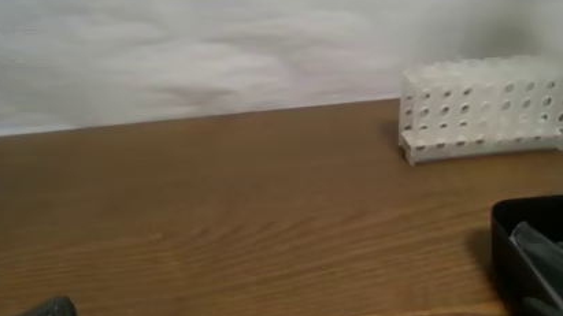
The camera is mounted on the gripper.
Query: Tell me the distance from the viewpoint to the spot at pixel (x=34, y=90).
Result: ~60.4 centimeters.
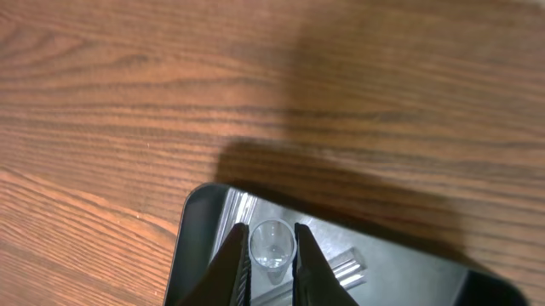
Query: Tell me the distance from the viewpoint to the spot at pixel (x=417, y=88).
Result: ~17.0 centimeters.
